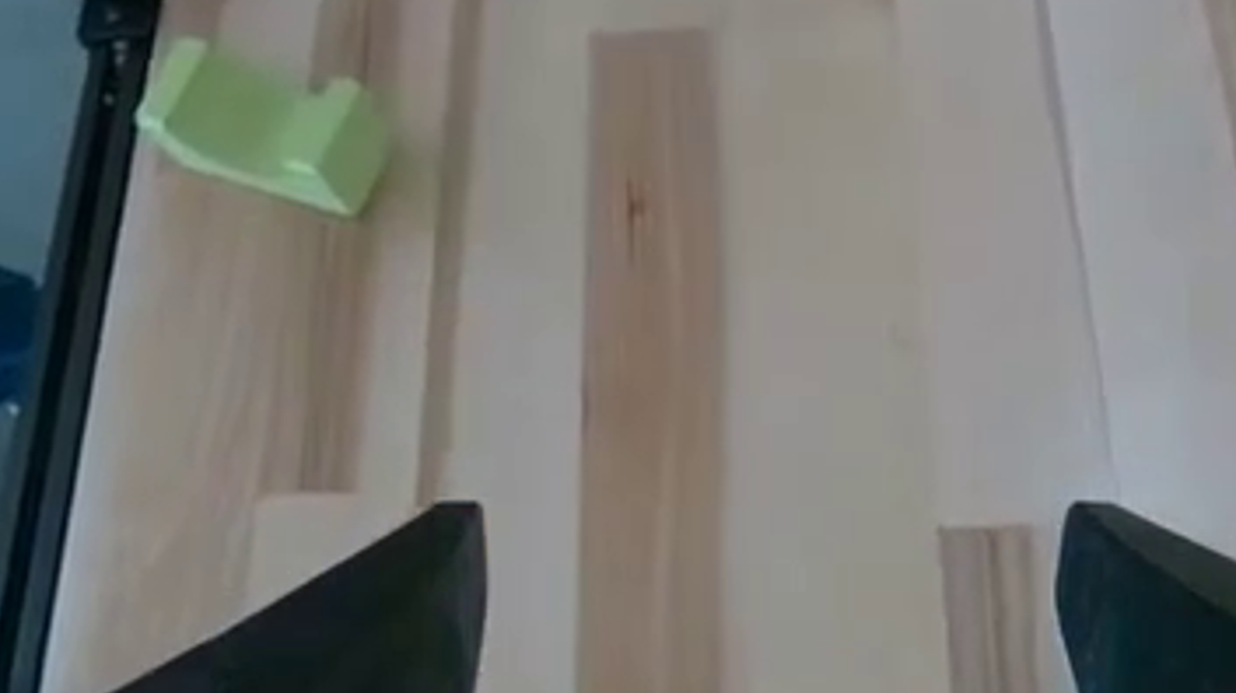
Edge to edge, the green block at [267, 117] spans 3.5 cm.
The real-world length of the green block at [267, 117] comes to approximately 6.8 cm.
